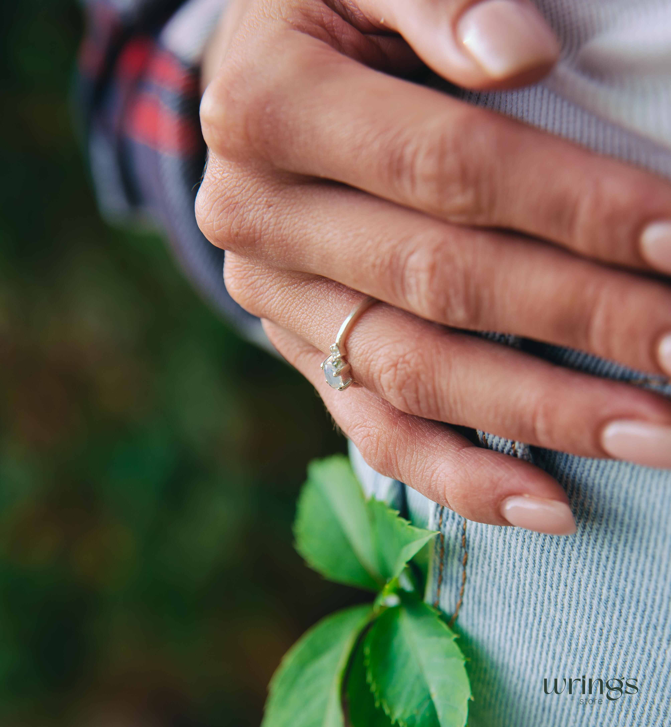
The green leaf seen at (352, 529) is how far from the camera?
I'd say 0.168 m.

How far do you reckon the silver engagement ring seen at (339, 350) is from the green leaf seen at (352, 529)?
It comes to 0.049 m.

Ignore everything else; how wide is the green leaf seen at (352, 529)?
Maybe 0.020 m.

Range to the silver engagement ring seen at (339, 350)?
Depth: 0.138 m.

